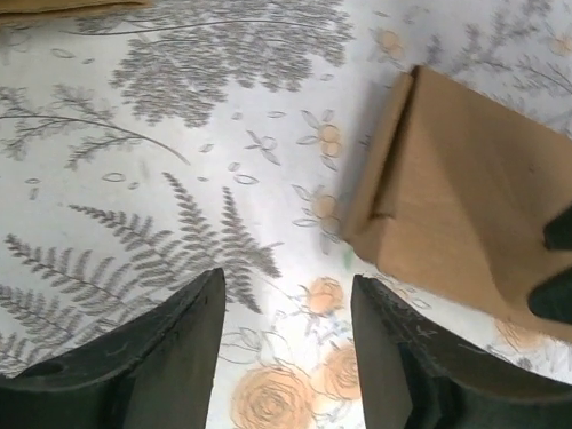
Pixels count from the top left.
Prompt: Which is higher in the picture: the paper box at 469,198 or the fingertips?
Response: In the picture, the paper box at 469,198 appears higher than the fingertips.

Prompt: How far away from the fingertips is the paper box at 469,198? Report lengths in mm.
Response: Estimated at 109 millimetres.

